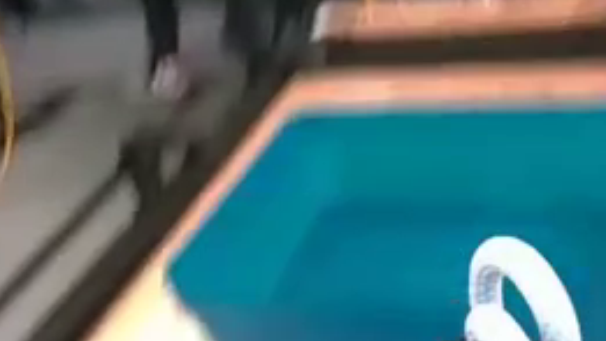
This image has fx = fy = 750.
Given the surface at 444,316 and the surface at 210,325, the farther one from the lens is the surface at 210,325.
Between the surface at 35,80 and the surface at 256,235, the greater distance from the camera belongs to the surface at 35,80.
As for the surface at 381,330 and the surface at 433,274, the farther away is the surface at 433,274.
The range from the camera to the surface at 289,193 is 0.467 meters.
